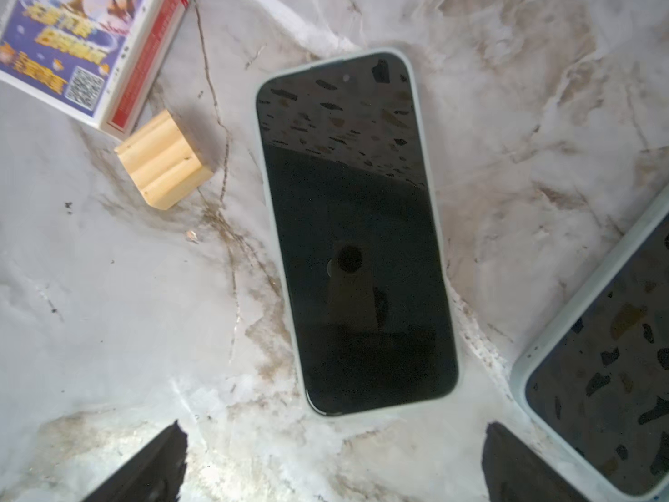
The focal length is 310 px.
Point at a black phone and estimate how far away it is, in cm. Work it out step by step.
Location: (349, 193)
Edge pixels: (279, 245), (435, 220)
Apparent size = sqrt((435 - 279)^2 + (245 - 220)^2) = 158 px
Physical size: about 7.1 cm
Distance = focal length * physical size / apparent size = 310 * 7.1 / 158 = 13.9 cm
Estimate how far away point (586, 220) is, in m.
0.142
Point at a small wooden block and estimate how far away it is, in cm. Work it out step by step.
Location: (167, 170)
Edge pixels: (134, 182), (188, 143)
Apparent size = sqrt((188 - 134)^2 + (182 - 143)^2) = 67 px
Physical size: about 3.0 cm
Distance = focal length * physical size / apparent size = 310 * 3.0 / 67 = 13.9 cm
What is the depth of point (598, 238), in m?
0.142
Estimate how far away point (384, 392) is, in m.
0.137
